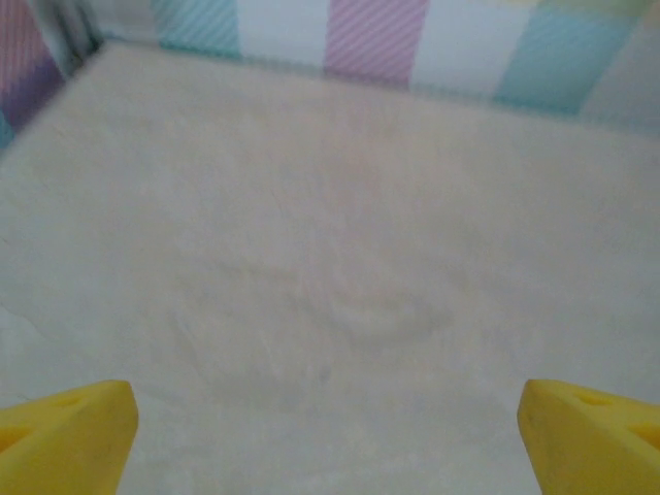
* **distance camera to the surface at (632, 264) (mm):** 285
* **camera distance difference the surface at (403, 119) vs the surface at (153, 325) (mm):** 133
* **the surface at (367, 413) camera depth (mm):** 210
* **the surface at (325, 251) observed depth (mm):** 268
